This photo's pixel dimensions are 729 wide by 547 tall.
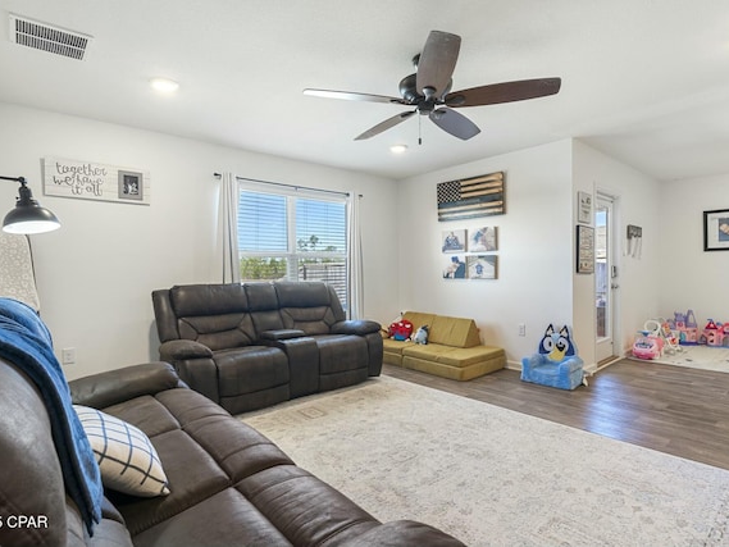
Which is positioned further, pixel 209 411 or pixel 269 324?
pixel 269 324

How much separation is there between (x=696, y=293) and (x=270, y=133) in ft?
21.6

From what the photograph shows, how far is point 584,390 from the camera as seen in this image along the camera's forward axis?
377 centimetres

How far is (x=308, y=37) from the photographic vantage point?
2263mm

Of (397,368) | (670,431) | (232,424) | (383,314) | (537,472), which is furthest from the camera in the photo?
(383,314)

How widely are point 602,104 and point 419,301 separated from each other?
3.31 metres

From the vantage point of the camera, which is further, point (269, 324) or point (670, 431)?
point (269, 324)

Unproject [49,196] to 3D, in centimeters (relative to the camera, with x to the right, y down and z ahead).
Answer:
(-263, -64, 326)

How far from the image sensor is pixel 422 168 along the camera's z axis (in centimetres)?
530

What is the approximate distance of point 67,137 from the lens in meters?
3.33

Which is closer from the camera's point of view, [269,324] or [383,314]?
[269,324]

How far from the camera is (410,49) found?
2.37 metres

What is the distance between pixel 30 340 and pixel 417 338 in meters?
4.45

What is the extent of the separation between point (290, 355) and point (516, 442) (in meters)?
1.96

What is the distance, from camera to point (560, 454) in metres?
2.48

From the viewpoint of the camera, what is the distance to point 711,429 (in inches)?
110

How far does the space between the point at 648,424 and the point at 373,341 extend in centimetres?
240

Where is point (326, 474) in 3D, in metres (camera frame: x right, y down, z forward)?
(-0.23, 1.18, 2.29)

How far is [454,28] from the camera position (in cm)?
218

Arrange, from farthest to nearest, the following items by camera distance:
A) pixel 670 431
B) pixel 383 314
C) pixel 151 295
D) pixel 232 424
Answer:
pixel 383 314 → pixel 151 295 → pixel 670 431 → pixel 232 424

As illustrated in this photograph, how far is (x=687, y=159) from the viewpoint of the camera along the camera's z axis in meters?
4.90

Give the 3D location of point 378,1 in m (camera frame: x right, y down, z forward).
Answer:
(0.07, -1.36, 1.95)

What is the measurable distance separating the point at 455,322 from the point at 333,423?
241 cm
